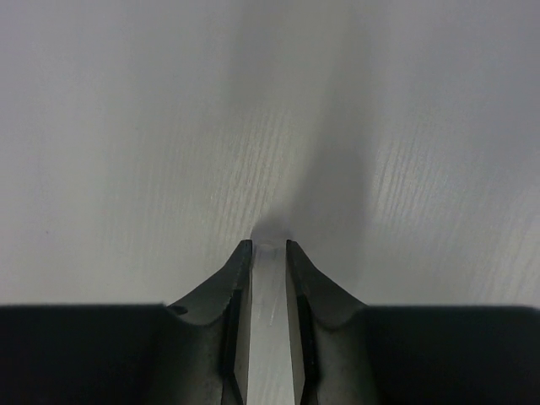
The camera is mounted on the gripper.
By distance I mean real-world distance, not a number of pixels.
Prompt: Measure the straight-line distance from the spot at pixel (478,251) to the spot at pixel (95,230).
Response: 17.7 cm

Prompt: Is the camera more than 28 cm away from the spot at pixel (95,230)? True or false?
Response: false

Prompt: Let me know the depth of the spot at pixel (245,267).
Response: 11.0 cm

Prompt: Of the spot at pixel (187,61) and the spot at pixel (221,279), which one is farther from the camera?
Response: the spot at pixel (187,61)

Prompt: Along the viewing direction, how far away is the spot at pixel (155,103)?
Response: 14.4 cm

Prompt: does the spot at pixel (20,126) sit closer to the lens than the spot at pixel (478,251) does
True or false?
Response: false

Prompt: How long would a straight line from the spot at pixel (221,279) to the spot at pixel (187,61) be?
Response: 9.3 cm

